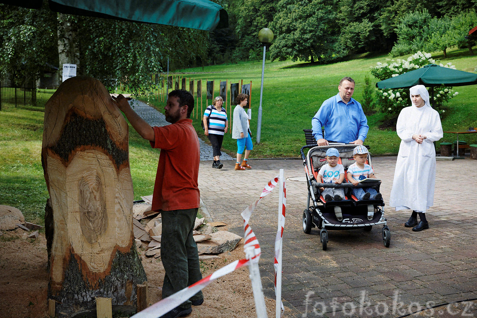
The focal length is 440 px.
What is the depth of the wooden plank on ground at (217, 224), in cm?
662.5
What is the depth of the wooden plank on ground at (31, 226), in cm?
615.6
